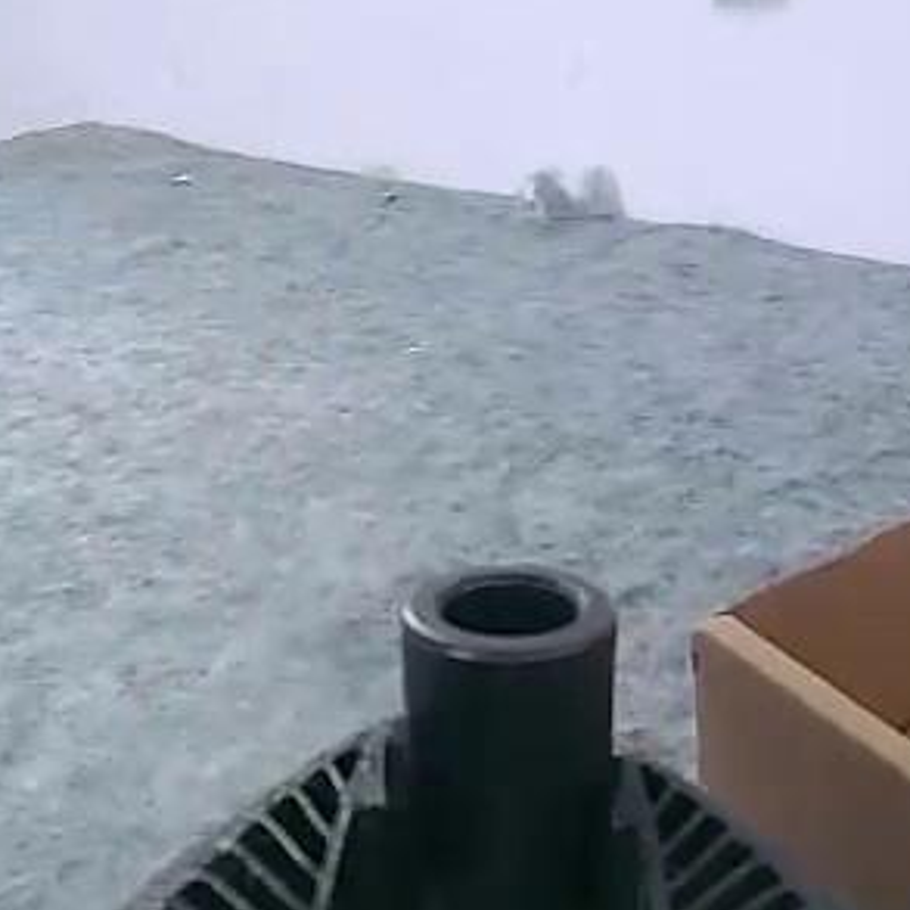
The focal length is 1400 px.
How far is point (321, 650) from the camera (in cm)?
25.8
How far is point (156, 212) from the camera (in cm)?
54.7
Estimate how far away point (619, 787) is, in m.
0.118
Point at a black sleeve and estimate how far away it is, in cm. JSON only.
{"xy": [507, 675], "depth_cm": 10.7}
